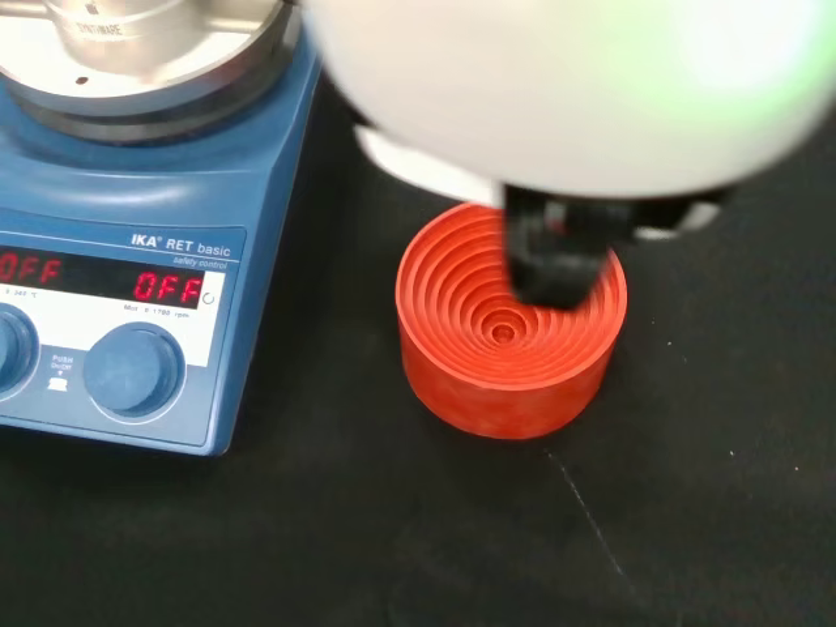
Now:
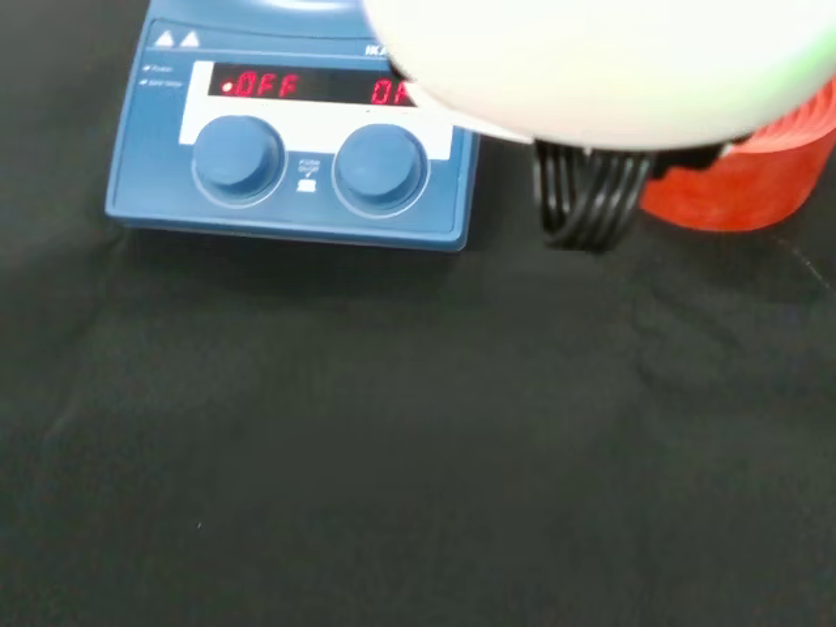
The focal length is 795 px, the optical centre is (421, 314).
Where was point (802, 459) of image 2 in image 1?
out of view
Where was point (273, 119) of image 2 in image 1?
[30, 309]
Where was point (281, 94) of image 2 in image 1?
[41, 282]
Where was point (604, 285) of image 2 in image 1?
[367, 499]
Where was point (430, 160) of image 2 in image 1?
[187, 364]
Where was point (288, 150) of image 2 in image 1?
[41, 344]
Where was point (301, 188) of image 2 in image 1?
[51, 387]
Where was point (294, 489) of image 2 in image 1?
out of view
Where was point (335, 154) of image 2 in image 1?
[86, 354]
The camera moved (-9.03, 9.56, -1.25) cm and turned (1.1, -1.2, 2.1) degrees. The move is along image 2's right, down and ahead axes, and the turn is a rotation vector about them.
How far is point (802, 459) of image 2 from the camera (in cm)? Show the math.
Same point in image 1: out of view, so can't triangulate
Depth ~ 29.3 cm
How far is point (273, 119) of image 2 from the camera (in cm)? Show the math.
Same point in image 1: (30, 309)
Lens distortion: small
With the camera's turn undone = (30, 309) rotated by (-1.1, 1.2, -2.1) degrees = (51, 338)
Parallax in x = 51 - 273 = -222 px
Pixels from centre = 51 - 421 = -370 px
Depth = (focal length * move right - pixels from centre * move ahead) / parallax = (795 * (-9.03) - (-370) * (-1.25)) / (-222) = (-7178.85 - 462.5) / (-222) = -7641.35 / (-222) = 34.4 cm
